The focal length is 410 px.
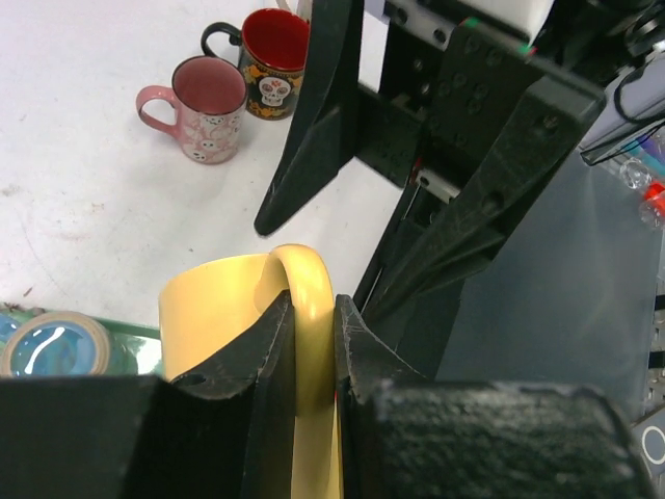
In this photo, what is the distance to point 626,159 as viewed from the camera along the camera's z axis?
2.828 ft

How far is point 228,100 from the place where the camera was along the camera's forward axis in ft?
1.649

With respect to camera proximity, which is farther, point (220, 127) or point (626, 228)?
point (626, 228)

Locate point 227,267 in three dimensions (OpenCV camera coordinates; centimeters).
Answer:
(-4.1, 0.5, 16.1)

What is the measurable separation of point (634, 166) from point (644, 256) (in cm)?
20.8

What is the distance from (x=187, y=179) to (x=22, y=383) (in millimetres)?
561

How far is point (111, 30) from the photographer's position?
1.938 ft

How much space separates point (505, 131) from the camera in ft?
0.480

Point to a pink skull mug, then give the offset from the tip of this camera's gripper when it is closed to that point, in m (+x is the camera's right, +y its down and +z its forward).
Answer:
(205, 109), offset (-0.148, -0.193, 0.347)

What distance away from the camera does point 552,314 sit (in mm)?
677

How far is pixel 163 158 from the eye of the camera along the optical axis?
0.555 meters

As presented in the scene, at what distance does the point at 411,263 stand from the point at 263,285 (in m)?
0.065

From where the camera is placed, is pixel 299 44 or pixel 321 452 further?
pixel 299 44

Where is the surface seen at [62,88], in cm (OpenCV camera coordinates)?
(-35.9, -22.2, 54.2)

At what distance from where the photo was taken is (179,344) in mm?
161

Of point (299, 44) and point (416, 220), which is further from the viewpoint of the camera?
point (416, 220)

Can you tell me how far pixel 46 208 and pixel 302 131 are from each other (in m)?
0.446

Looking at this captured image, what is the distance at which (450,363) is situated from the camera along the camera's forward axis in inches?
23.31
